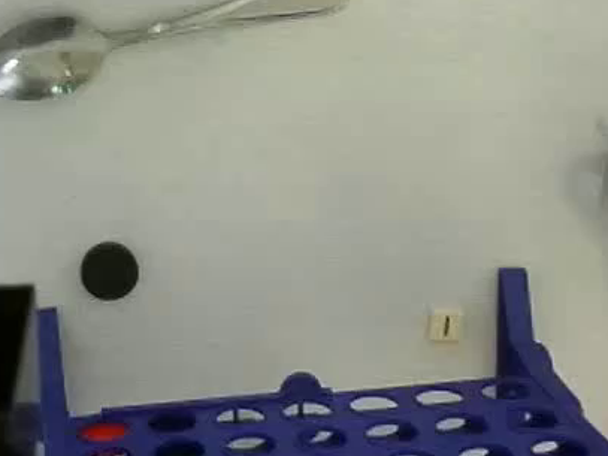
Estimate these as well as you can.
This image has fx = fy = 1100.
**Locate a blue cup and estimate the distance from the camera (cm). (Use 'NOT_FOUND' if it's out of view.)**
NOT_FOUND

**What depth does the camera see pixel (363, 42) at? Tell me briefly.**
Estimated at 59.2 cm.

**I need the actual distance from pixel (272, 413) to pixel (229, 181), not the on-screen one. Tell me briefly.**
The distance is about 12.6 cm.

